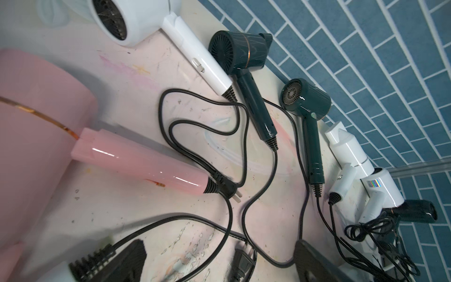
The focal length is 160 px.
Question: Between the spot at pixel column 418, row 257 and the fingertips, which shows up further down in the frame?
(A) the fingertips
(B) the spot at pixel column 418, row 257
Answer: (B) the spot at pixel column 418, row 257

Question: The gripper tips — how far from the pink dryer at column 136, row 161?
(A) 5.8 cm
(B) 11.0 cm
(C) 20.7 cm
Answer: (B) 11.0 cm

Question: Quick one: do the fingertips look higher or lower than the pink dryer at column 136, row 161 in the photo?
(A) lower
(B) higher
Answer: (A) lower

